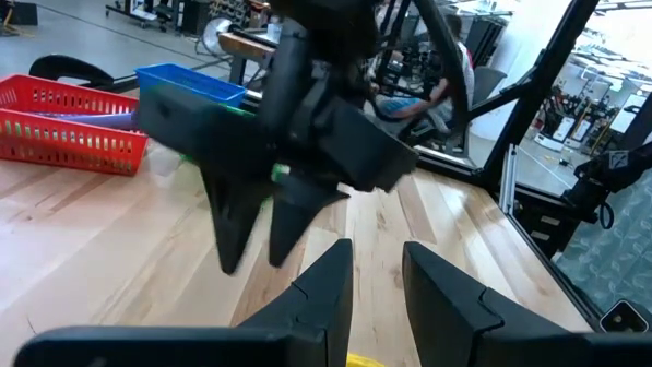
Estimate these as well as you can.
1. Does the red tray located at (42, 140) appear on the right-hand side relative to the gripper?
No
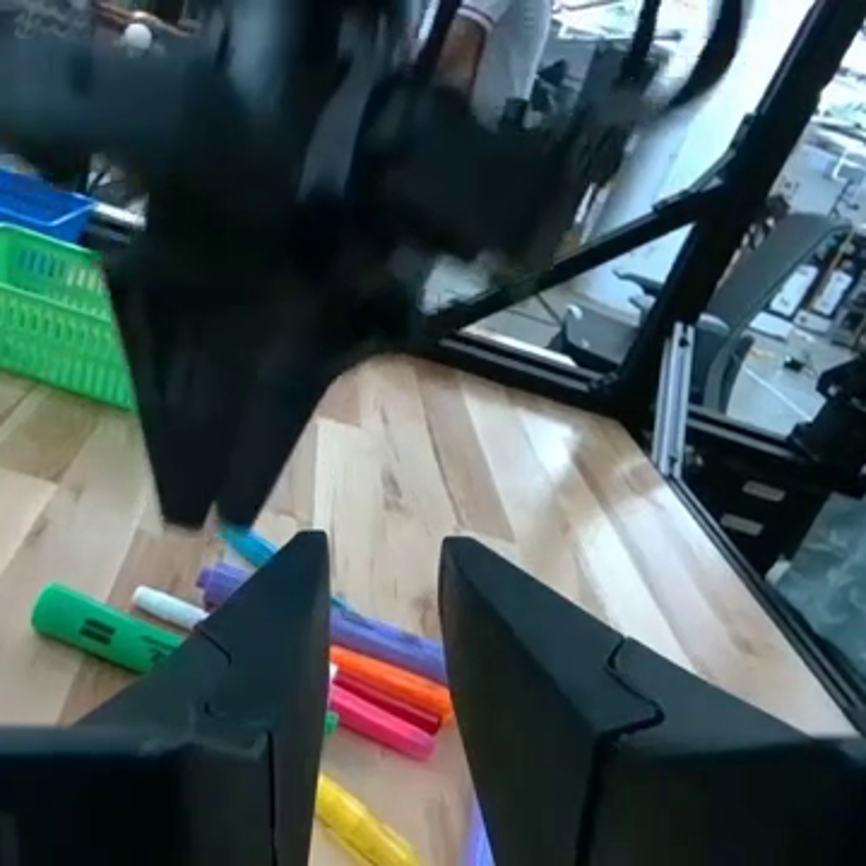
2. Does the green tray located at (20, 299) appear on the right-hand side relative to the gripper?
No
